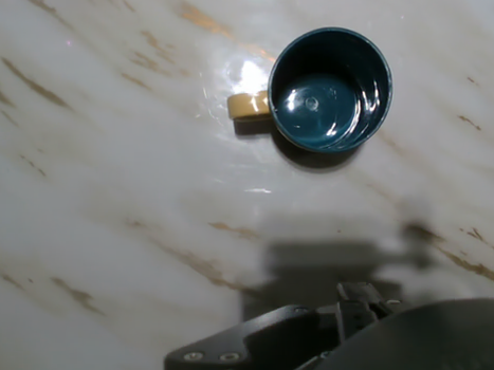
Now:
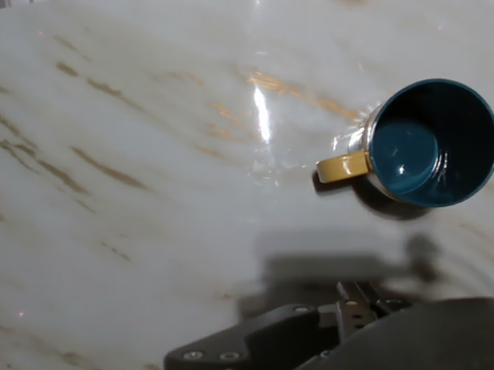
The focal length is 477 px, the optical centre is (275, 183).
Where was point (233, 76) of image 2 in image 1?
[167, 9]
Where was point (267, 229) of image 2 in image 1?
[182, 164]
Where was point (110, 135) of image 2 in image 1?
[39, 51]
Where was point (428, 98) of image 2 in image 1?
[343, 52]
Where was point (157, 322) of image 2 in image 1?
[65, 239]
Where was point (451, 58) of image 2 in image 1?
[382, 21]
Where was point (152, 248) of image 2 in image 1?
[69, 167]
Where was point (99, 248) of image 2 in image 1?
[17, 160]
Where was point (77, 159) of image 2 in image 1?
[5, 70]
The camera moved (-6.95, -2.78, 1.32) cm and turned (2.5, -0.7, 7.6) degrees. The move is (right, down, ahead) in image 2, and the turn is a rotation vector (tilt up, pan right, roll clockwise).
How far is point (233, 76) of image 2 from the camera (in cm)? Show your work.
Same point in image 1: (167, 9)
Lens distortion: small
Without the rotation = (167, 9) rotated by (-2.5, 0.7, -7.6) degrees = (154, 48)
Disparity in x = 154 - 233 = -79 px
Pixels from centre = 154 - 275 = -121 px
Depth = (focal length × move right - pixels from centre × move ahead) / disparity = (477 × (-6.95) - (-121) × 1.32) / (-79) = (-3315.15 - (-159.72)) / (-79) = -3155.43 / (-79) = 39.9 cm
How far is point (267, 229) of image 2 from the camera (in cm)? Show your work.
Same point in image 1: (182, 164)
Lens distortion: small
Without the rotation = (182, 164) rotated by (-2.5, 0.7, -7.6) degrees = (188, 197)
Disparity in x = 188 - 267 = -79 px
Pixels from centre = 188 - 275 = -87 px
Depth = (focal length × move right - pixels from centre × move ahead) / disparity = (477 × (-6.95) - (-87) × 1.32) / (-79) = (-3315.15 - (-114.84)) / (-79) = -3200.31 / (-79) = 40.5 cm
